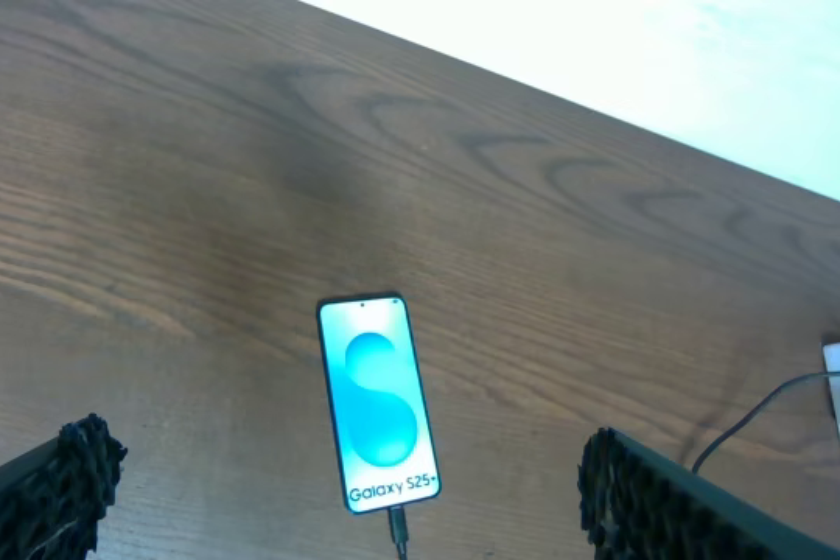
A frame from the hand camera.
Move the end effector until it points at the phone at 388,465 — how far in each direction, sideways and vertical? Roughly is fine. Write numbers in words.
Three centimetres to the right, twenty-two centimetres down
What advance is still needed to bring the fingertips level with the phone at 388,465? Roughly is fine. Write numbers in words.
Twenty-one centimetres
